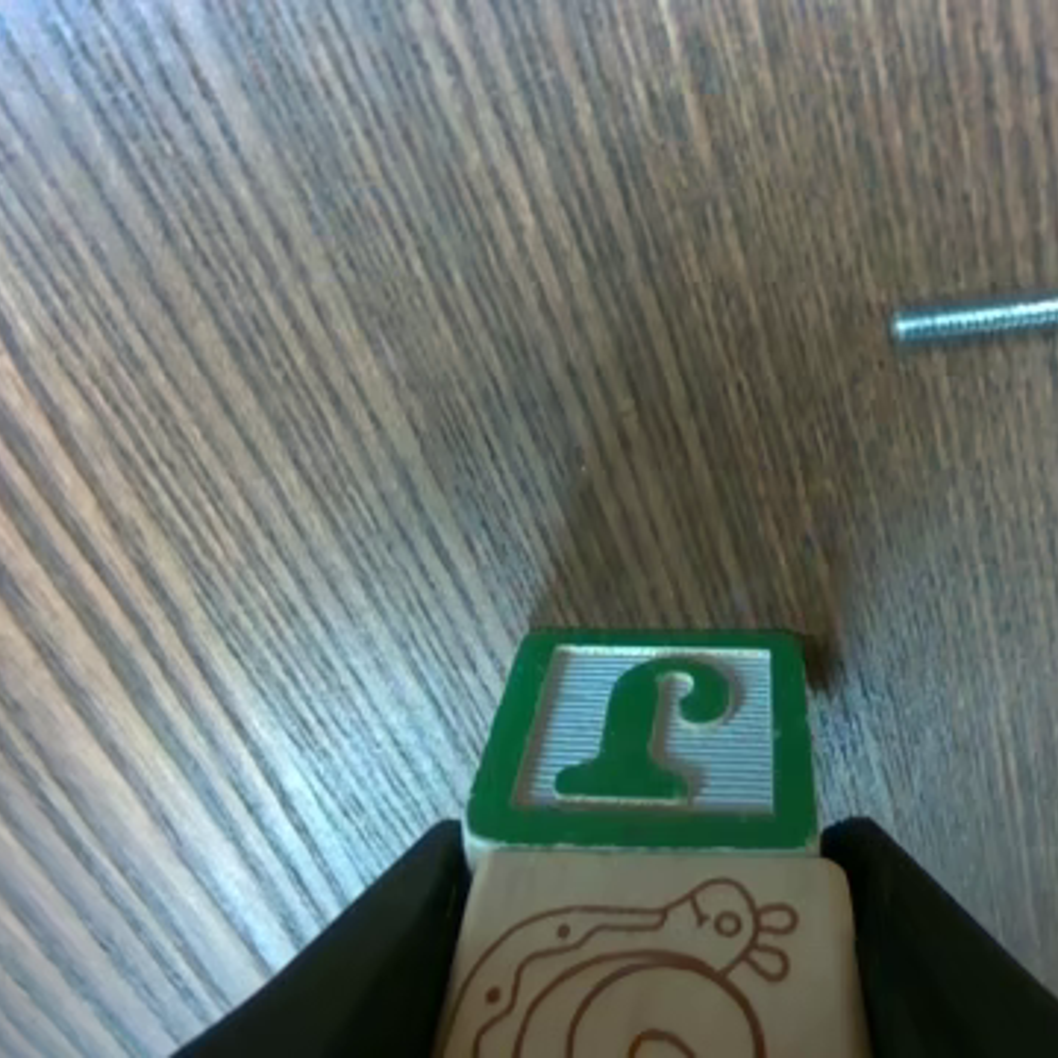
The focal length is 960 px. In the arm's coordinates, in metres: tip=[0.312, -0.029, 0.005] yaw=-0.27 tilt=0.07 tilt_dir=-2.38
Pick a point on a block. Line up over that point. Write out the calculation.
Block: pixel (636, 953)
Where the gripper would land: (663, 742)
Error right in the image ≈ 0.000 m
Error up in the image ≈ 0.016 m, ignoring height (the point only appears below the landing spot because of the viewpoint)
Image right, in the arm's axes = (cos(yaw), sin(yaw)) = (cos(-0.27), sin(-0.27)) = (0.964, -0.267)
Image up, in the arm's axes = (-sin(yaw), cos(yaw)) = (0.267, 0.964)
Move = error right × image right + error up × image up = 0.000 × (0.964, -0.267) + 0.016 × (0.267, 0.964) = (0.004, 0.015) m
New position = tip + move = (0.312, -0.029) + (0.004, 0.015) = (0.316, -0.014) m
Distance to move = √(0.004² + 0.015²) = 0.016 m
Lined up before the move (within 0.02 m)? 0.016 < 0.02, so yes
